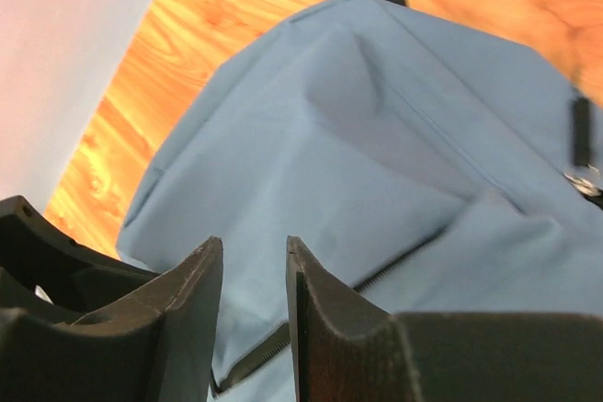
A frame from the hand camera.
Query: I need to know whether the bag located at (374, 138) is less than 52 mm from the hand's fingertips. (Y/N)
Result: N
